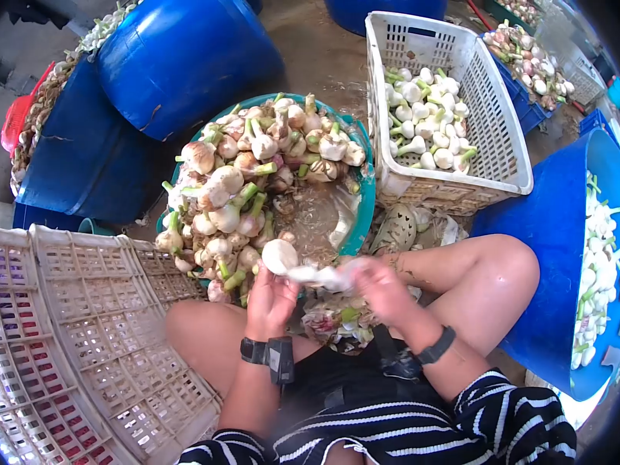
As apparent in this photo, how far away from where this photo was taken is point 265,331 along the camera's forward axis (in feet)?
1.06

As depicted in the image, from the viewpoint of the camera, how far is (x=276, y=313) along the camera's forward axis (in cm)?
34.4

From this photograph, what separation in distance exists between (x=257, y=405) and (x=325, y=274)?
0.731 feet

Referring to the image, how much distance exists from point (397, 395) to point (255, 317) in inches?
9.69

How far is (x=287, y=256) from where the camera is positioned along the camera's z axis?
1.198 feet

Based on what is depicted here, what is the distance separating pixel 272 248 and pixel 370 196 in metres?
0.27

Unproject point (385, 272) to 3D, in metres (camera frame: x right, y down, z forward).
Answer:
(0.096, 0.050, 0.290)

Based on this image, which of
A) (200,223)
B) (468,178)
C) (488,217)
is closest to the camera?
(468,178)

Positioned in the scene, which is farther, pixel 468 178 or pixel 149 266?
pixel 149 266

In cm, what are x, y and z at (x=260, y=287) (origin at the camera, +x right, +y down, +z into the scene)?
(-7.6, 8.5, 35.7)

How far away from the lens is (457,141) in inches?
23.10

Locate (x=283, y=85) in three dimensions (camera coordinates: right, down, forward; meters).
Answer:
(-0.088, -0.551, 0.769)

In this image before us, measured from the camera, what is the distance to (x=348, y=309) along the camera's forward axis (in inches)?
22.45

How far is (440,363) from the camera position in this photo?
25.7cm

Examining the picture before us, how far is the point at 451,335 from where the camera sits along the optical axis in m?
0.27

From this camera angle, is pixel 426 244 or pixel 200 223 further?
pixel 426 244

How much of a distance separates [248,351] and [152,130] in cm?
66.4

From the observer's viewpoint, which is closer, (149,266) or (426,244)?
(149,266)

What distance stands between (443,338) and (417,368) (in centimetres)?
5.7

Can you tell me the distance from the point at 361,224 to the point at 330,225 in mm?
78

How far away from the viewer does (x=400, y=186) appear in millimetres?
486

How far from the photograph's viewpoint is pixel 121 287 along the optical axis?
382 mm

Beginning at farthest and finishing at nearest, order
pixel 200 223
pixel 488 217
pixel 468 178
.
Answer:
pixel 488 217, pixel 200 223, pixel 468 178
